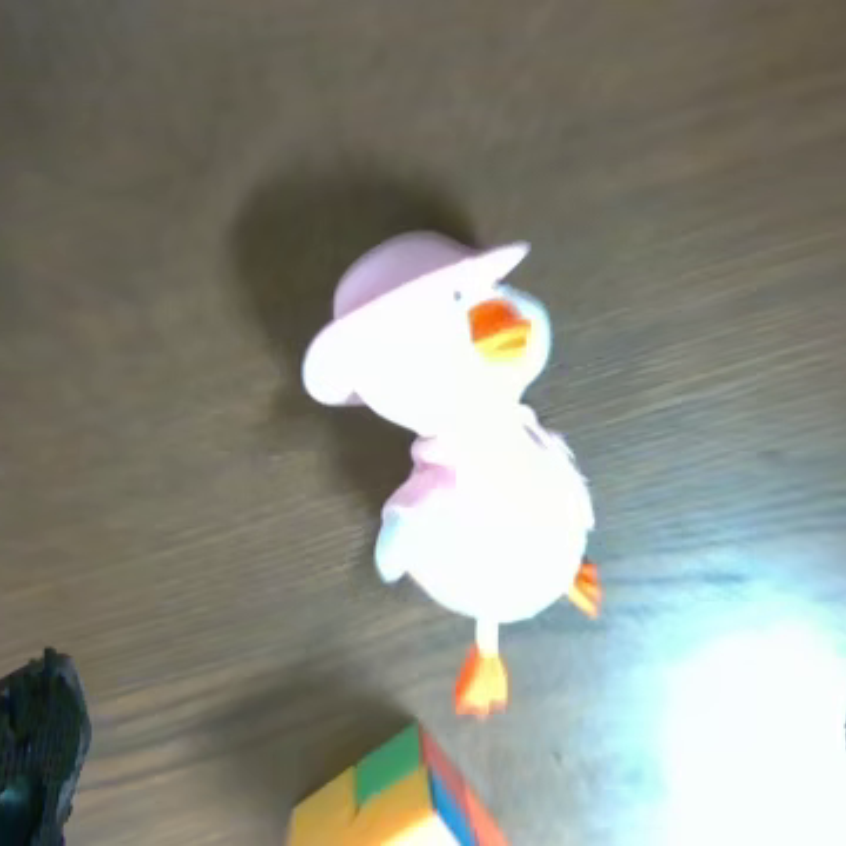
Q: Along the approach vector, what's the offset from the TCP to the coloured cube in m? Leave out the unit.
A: 0.080
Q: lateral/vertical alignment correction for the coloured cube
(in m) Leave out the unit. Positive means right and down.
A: [-0.014, 0.117]
